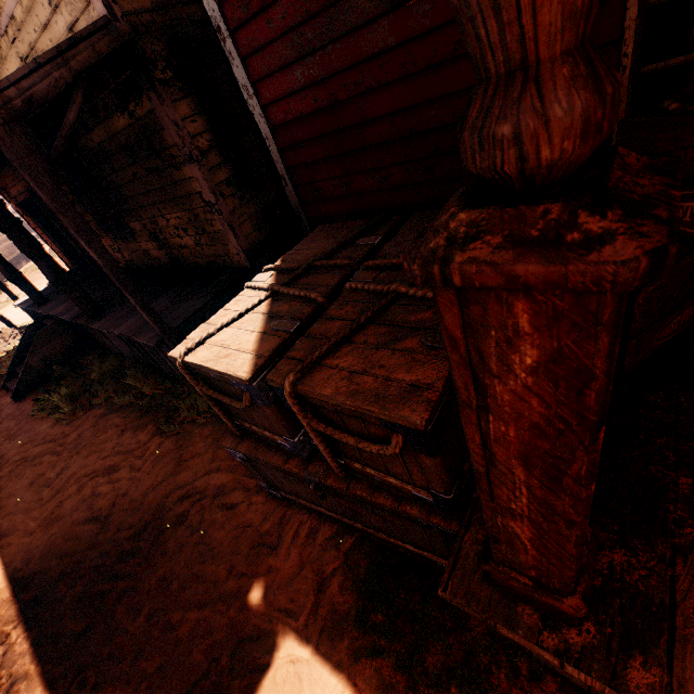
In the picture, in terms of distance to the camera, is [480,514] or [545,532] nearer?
[545,532]

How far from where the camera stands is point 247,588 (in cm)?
290

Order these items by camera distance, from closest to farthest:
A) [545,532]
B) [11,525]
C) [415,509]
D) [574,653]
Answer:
[545,532], [574,653], [415,509], [11,525]

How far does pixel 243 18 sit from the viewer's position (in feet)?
10.7

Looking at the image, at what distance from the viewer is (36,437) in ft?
19.8

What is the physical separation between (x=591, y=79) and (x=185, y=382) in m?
5.93

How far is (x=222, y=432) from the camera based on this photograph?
4.47 m

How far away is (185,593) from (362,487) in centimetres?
213

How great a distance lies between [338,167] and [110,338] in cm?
560

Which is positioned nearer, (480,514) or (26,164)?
(480,514)

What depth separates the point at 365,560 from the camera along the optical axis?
108 inches

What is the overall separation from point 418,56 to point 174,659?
508 centimetres

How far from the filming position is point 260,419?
8.36 ft

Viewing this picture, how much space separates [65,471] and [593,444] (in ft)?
21.2

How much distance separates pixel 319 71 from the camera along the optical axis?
3.22 metres

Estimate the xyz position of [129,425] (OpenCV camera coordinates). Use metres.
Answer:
(-3.34, 1.21, 5.34)

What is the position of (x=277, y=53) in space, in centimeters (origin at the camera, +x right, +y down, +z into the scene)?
(-67, -281, 332)

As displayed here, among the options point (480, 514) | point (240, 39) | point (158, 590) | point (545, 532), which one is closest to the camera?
point (545, 532)

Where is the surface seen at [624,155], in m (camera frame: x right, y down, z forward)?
(0.43, -0.30, 0.54)

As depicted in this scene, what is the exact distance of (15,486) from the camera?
5129 mm

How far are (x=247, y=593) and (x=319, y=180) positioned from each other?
4175mm

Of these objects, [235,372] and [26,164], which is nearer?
[235,372]

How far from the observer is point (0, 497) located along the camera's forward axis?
5.07 metres
